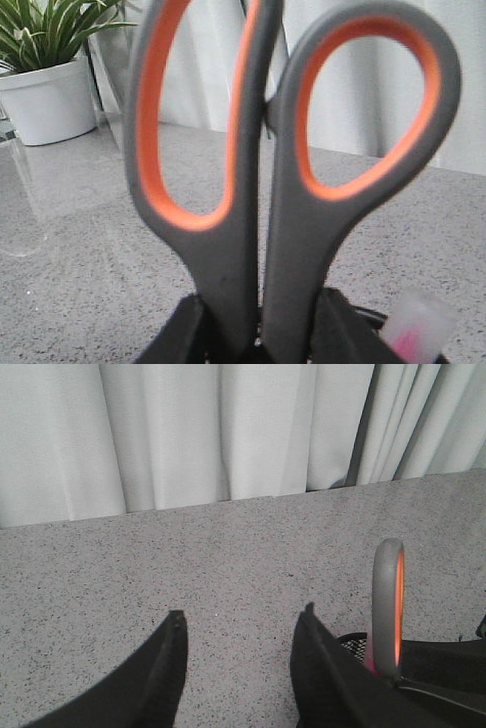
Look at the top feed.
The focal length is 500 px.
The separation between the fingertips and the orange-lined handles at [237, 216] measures 0.035 metres.
